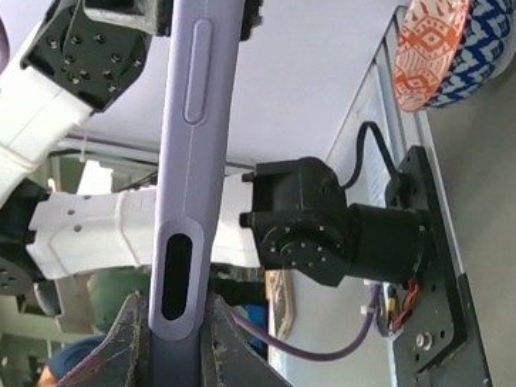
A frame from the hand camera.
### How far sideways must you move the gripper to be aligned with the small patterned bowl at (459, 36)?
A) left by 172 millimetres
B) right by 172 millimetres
B)

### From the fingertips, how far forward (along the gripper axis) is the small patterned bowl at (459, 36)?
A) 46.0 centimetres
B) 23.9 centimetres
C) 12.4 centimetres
B)

